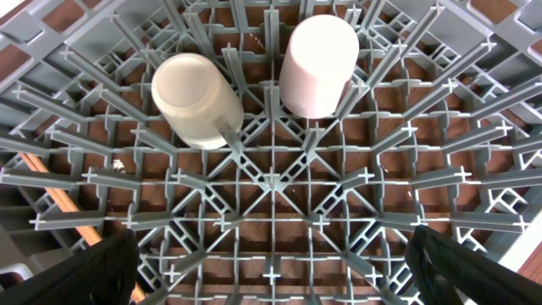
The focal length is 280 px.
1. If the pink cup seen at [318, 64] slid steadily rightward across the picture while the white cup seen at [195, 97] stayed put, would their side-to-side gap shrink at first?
no
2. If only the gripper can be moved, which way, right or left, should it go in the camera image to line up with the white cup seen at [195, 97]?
left
